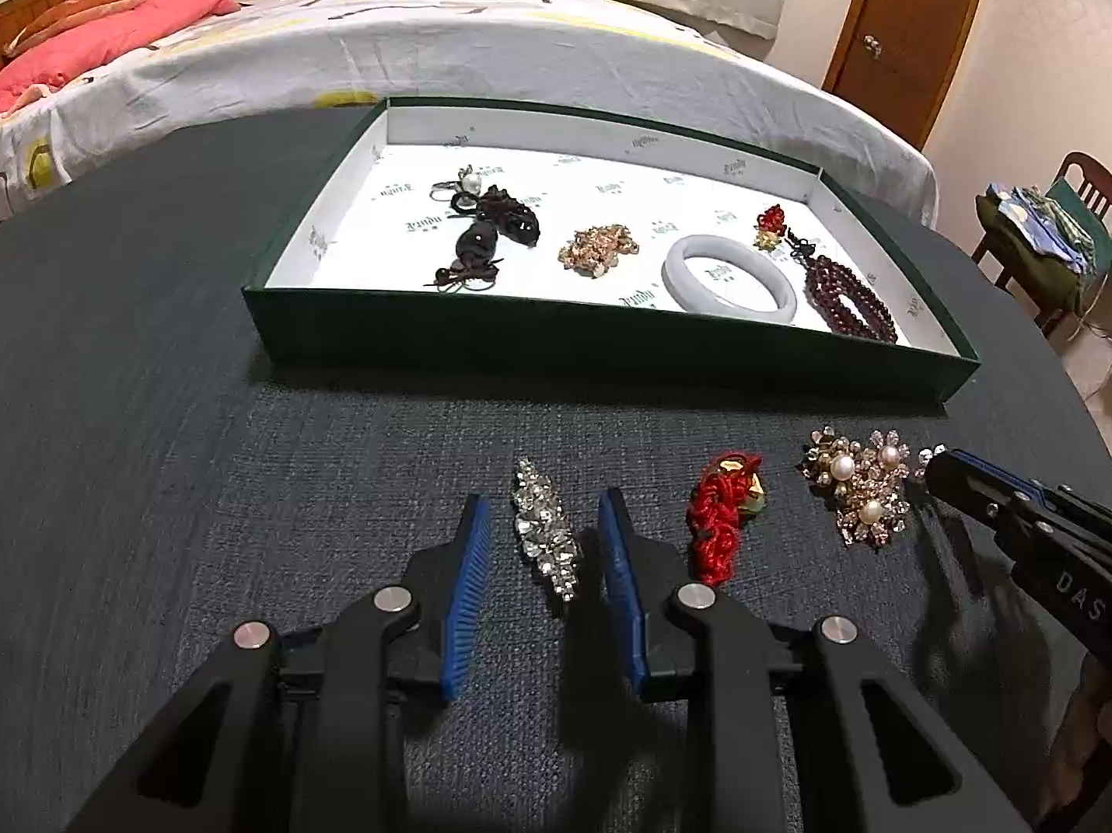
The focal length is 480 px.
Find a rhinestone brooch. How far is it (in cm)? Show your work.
Pixel: (545, 538)
Opposite edges: (520, 539), (569, 522)
Size in pixels = √((569 - 520)² + (539 - 522)²) = 52 px
Real size ≈ 1.4 cm
Depth = focal length × real size / size in pixels = 480 × 1.4 / 52 = 12.9 cm
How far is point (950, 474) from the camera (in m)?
0.134
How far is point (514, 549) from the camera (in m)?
0.125
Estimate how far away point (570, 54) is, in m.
0.413
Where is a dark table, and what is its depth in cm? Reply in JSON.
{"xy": [151, 451], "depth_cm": 12.0}
